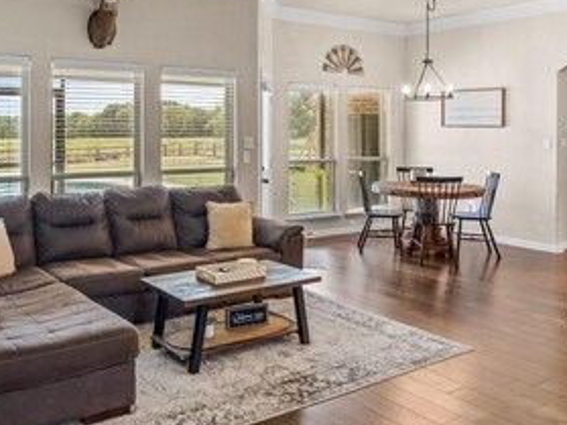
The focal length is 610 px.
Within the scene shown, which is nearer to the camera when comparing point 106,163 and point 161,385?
point 161,385

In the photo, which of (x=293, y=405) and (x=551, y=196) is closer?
(x=293, y=405)

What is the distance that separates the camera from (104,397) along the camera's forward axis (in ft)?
10.1

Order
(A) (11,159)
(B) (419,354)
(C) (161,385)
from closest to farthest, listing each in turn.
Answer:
(C) (161,385)
(B) (419,354)
(A) (11,159)

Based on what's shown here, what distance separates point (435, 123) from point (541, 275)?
2952 mm

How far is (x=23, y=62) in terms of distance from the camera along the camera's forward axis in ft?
15.7

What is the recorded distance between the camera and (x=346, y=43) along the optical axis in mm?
8258

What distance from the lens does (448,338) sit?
4488 mm

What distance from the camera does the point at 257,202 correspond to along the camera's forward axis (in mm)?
6597

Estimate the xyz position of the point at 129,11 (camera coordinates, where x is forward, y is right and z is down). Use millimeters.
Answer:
(5288, -1413, -1837)

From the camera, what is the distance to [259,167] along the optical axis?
6481mm

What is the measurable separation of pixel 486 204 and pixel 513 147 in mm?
1101

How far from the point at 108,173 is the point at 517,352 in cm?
350

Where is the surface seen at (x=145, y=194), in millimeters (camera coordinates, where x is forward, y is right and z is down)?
(5052, -1165, -162)

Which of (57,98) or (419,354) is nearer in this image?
(419,354)

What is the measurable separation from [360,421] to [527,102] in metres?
5.60

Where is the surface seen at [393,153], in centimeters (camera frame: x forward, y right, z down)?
(904, 155, -89)

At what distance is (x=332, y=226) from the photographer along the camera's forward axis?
8.48 metres

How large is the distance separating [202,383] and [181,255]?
144cm

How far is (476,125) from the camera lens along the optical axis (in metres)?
8.21

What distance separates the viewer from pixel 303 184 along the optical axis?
8297 millimetres

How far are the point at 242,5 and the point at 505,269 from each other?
3801mm

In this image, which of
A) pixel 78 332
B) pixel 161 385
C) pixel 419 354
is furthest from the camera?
pixel 419 354
